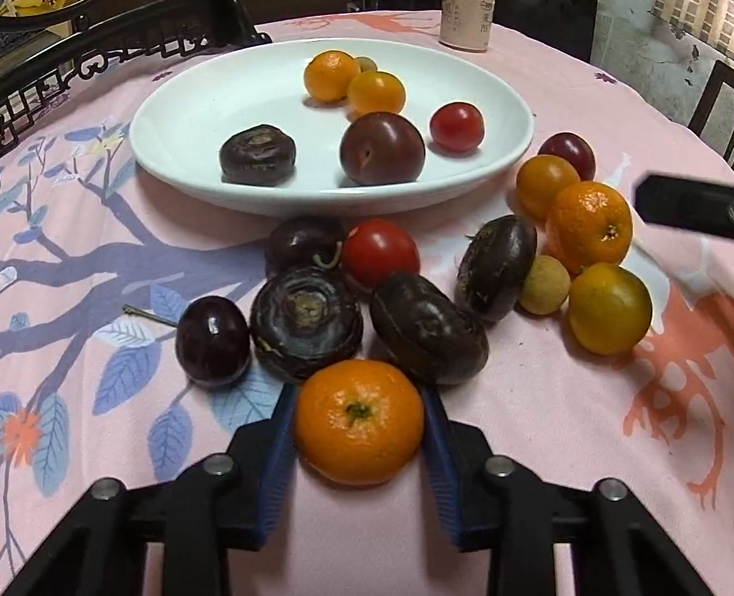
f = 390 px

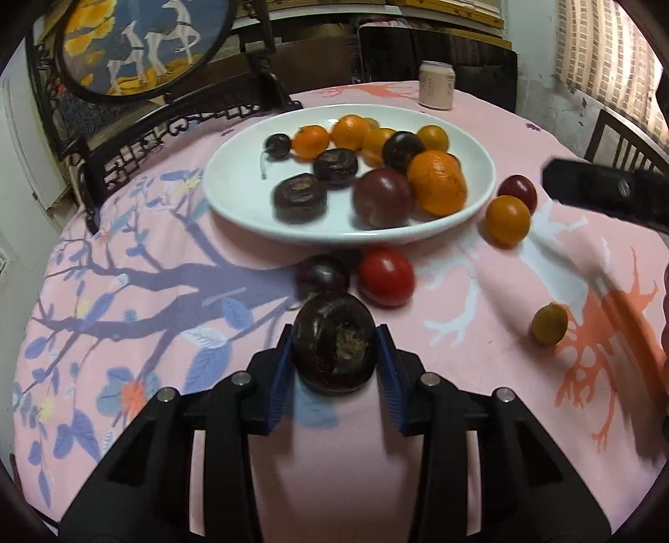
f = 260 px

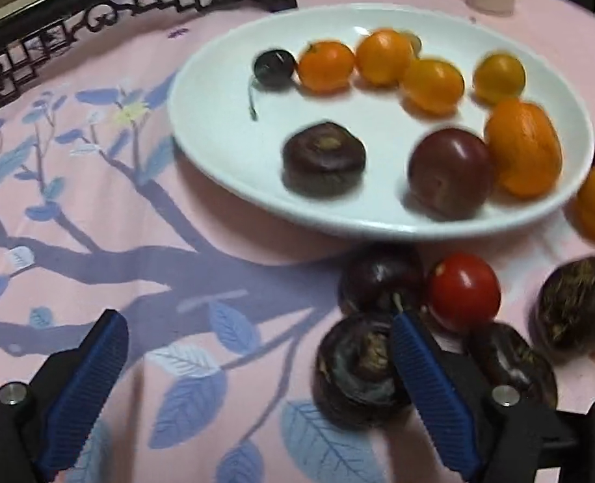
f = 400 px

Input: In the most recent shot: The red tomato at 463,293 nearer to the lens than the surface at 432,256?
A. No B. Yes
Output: B. Yes
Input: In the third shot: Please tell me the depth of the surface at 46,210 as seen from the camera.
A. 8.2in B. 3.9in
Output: A. 8.2in
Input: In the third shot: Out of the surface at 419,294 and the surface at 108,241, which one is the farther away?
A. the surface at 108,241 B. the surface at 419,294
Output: A. the surface at 108,241
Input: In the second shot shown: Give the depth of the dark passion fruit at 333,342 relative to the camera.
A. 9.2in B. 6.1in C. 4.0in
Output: C. 4.0in
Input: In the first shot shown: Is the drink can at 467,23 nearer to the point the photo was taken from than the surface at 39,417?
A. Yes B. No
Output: B. No
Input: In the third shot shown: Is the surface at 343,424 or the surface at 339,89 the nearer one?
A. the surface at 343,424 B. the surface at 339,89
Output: A. the surface at 343,424
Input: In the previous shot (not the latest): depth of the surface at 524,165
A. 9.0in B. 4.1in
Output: A. 9.0in
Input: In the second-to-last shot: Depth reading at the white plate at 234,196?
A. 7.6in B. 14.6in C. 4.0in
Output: A. 7.6in
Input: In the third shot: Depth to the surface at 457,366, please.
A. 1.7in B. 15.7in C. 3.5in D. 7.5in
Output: C. 3.5in
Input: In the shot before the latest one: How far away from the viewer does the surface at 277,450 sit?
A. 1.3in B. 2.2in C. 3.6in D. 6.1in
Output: C. 3.6in
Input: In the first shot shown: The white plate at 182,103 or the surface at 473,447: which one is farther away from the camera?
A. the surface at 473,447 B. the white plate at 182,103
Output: B. the white plate at 182,103
